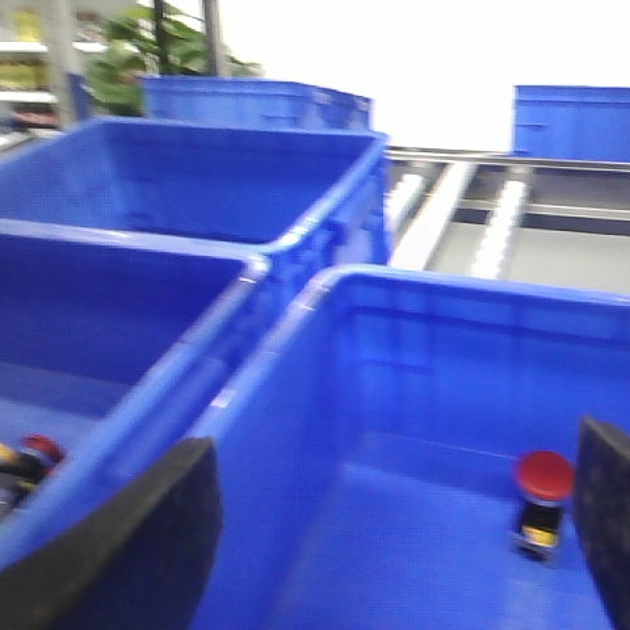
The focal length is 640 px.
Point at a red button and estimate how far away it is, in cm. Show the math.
Pixel: (542, 471)
Edges: (544, 452), (544, 499)
Size in pixels = 499 - 452 = 47 px
Physical size: about 3.3 cm
Distance = focal length * physical size / size in pixels = 640 * 3.3 / 47 = 44.9 cm
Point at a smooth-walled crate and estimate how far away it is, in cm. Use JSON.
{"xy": [263, 104], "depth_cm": 155.4}
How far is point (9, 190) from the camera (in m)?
0.766
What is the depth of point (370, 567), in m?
0.454
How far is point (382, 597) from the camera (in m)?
0.434
